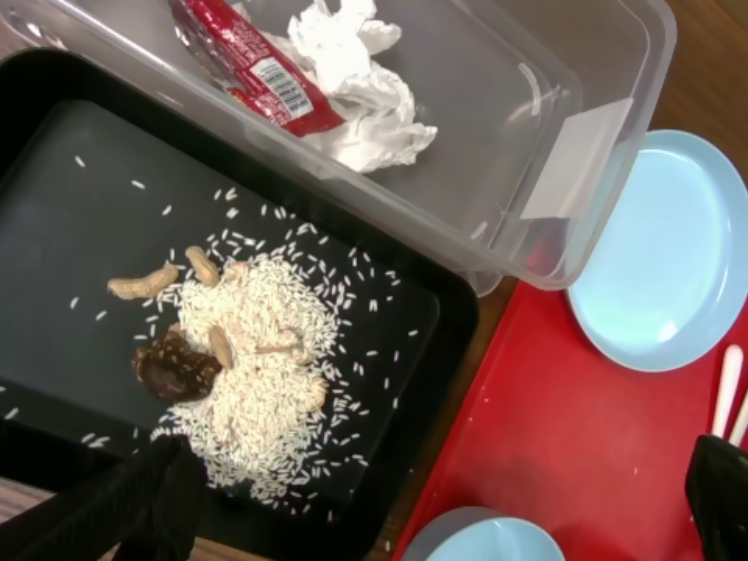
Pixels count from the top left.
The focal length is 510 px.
### Along the approach axis only, how far from the fingertips to the red tray at (568, 446)?
22cm.

### how far is the red-and-white wrapper at (264, 80) off the gripper centerline, left or right?
9cm left.

### Tell me whether the plate at (658, 290) is left or right of the end effector.
Right.

### How far left/right must the TCP travel to sit in line with the red tray at (568, 446)?
9cm right.

### Please estimate how far the red-and-white wrapper at (264, 80) lies ahead of the gripper tips along its pointing axis.
19cm.

### How far should I advance the hand so its fingertips are level with the plate at (658, 290)?
30cm.

